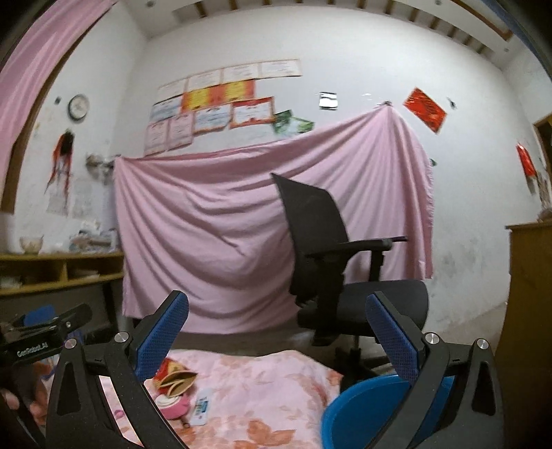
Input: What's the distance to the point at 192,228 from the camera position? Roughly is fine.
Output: The camera is 1.11m from the point at 192,228.
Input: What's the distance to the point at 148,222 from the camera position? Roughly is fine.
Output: The camera is 1.11m from the point at 148,222.
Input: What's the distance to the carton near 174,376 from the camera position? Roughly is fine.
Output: The camera is 0.23m from the carton near 174,376.
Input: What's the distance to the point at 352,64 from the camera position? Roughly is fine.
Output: The camera is 1.17m from the point at 352,64.
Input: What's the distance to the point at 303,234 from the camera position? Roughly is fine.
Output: The camera is 0.71m from the point at 303,234.
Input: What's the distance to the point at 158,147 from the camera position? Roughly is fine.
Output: The camera is 1.24m from the point at 158,147.
